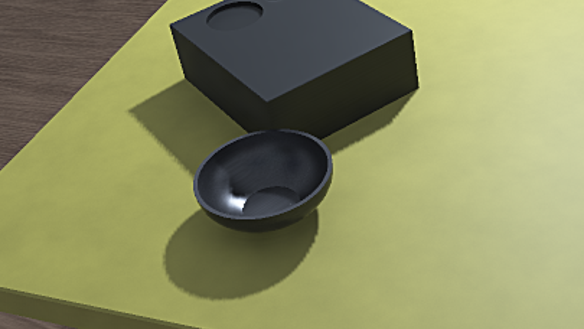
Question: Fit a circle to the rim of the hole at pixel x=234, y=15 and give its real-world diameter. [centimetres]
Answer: 5.3

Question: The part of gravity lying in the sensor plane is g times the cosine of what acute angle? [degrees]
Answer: 37

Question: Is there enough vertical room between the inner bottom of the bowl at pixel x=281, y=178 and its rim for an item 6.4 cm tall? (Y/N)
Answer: N.

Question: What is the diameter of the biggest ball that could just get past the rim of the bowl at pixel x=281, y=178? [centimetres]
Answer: 10.1

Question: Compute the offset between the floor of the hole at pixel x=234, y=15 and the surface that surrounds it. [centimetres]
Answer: 0.5

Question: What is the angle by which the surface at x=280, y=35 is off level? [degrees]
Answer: 0

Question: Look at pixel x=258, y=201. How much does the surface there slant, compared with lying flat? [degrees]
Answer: 0

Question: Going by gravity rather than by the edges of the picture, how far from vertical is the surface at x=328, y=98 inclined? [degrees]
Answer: 0

